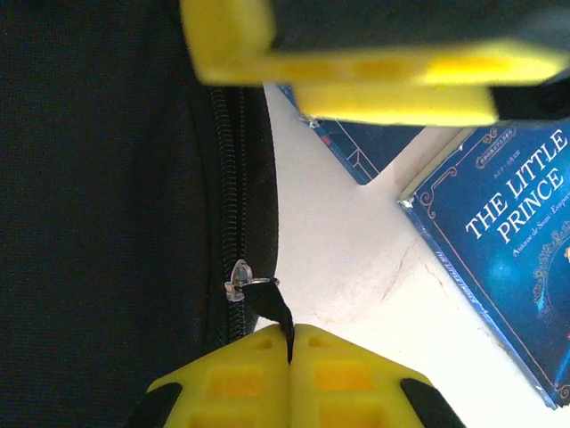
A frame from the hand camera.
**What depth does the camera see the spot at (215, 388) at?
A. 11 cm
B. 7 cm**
B

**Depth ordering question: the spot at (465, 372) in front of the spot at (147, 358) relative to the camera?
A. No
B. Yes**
A

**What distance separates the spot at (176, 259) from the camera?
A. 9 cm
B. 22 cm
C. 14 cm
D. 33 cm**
C

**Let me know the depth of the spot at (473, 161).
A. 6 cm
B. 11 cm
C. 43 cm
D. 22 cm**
D

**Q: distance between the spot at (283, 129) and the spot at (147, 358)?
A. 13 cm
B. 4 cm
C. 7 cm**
A

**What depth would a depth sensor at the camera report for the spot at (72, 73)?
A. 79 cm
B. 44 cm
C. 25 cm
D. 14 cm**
D

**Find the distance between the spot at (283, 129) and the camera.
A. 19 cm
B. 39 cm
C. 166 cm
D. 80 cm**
A

